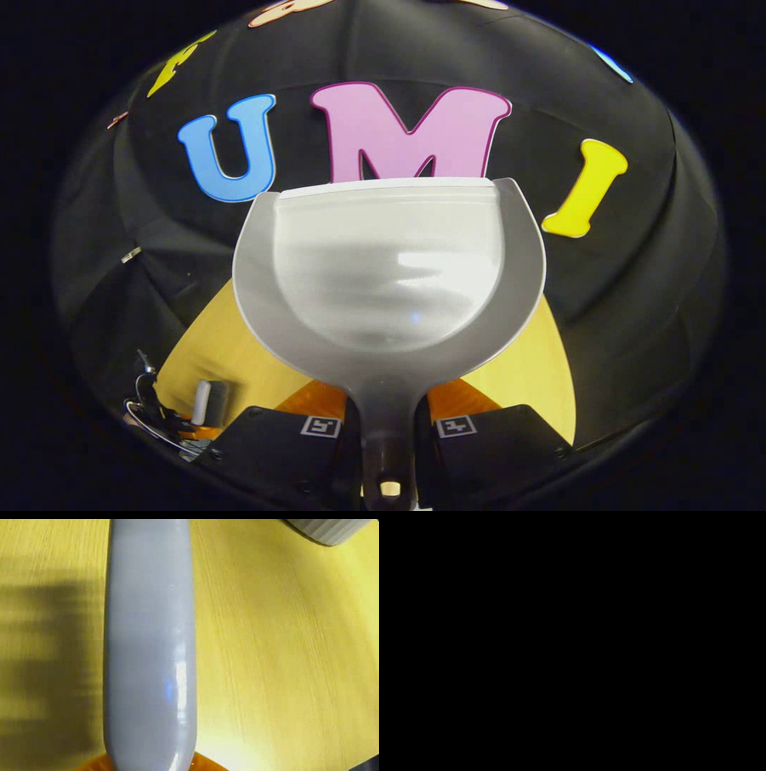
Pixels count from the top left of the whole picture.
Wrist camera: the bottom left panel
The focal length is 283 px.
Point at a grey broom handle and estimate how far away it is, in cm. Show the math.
Location: (150, 645)
Opposite edges: (104, 715), (196, 715)
Size in the image = 196 − 104 = 92 px
Actual size ≈ 3.3 cm
Depth = focal length × actual size / size in the image = 283 × 3.3 / 92 = 10.2 cm
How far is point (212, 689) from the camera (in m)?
0.168
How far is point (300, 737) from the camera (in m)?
0.167
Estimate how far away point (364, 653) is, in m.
0.219
